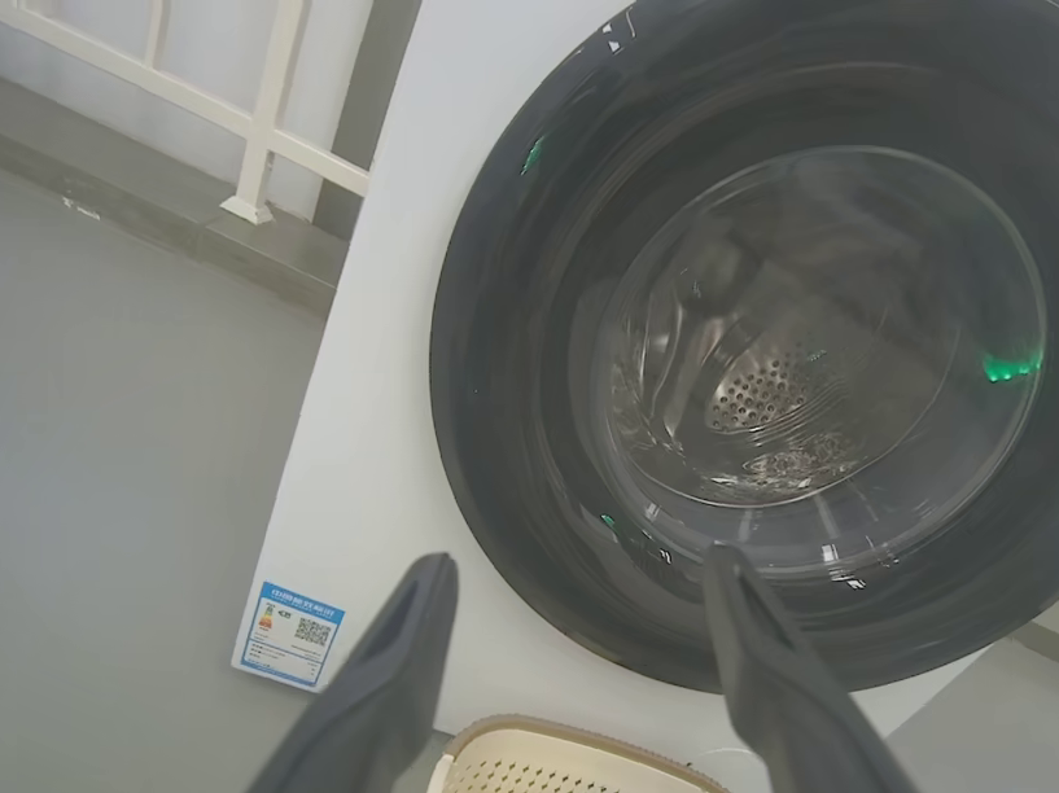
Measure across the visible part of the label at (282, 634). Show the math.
Real size ≈ 6.6 cm
Opposite edges: (250, 622), (328, 651)
Apparent size = sqrt((328 - 250)^2 + (651 - 622)^2) = 83 px
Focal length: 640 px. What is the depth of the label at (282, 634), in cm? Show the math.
Distance = focal length * real size / apparent size = 640 * 6.6 / 83 = 50.9 cm
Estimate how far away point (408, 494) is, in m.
0.448
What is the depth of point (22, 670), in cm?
48.0
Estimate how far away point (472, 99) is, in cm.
32.0
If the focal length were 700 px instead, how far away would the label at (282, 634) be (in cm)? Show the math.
Distance = focal length * real size / apparent size = 700 * 6.6 / 83 = 55.7 cm
